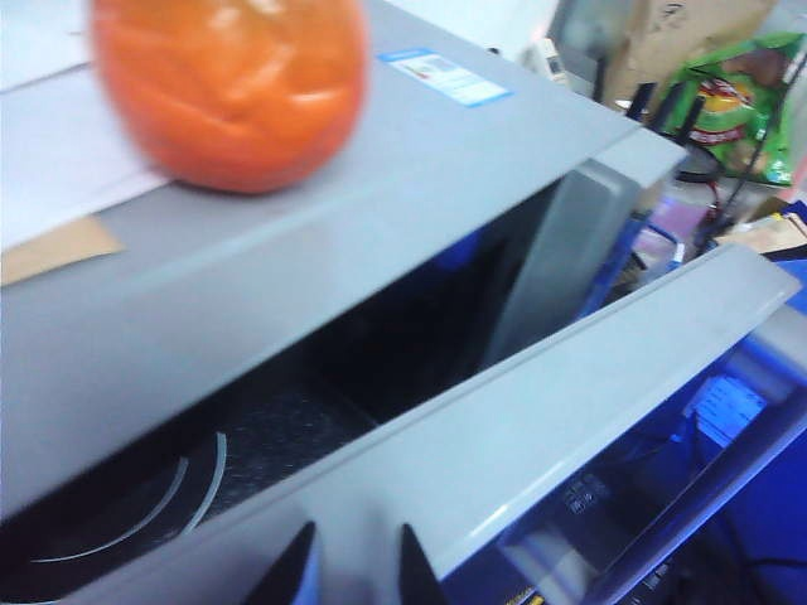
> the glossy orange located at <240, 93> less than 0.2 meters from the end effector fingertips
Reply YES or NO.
YES
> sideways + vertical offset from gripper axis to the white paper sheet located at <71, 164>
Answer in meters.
It's 0.092 meters to the left and 0.033 meters up in the gripper's frame.
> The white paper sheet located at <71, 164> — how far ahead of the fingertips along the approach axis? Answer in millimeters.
Around 102 millimeters forward.
